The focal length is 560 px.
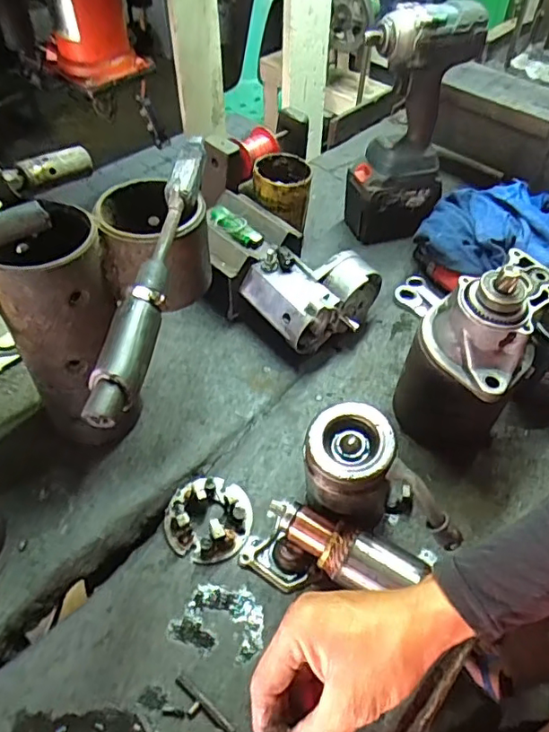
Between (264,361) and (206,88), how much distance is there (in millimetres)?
893

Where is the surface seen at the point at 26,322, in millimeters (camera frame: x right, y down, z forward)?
(-191, -34, 449)

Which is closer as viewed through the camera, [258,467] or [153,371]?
[258,467]

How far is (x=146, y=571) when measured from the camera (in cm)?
51.5

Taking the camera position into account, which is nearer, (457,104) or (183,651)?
(183,651)

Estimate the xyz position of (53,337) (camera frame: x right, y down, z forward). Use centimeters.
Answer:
(-17.6, -2.3, 46.4)

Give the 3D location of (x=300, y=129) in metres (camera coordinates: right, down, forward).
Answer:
(0.036, -0.325, 0.767)

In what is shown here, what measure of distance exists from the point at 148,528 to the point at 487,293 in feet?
1.265

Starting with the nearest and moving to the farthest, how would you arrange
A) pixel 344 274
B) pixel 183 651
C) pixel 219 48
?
pixel 183 651 < pixel 344 274 < pixel 219 48

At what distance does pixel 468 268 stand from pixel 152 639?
0.555 metres

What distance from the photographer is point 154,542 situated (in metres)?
0.540

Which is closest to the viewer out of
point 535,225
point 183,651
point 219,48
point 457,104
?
point 183,651

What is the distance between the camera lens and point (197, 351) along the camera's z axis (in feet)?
2.205

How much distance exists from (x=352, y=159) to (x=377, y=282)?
44.0cm

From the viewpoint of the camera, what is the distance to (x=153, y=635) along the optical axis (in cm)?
48.1

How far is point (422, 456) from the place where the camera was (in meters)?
0.592

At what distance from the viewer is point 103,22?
81.4cm

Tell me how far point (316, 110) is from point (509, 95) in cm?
41.6

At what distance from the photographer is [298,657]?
350 mm

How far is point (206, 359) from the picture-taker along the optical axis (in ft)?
2.177

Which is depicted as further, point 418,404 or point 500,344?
point 418,404

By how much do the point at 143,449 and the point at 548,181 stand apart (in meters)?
0.662

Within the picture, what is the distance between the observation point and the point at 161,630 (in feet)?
1.591
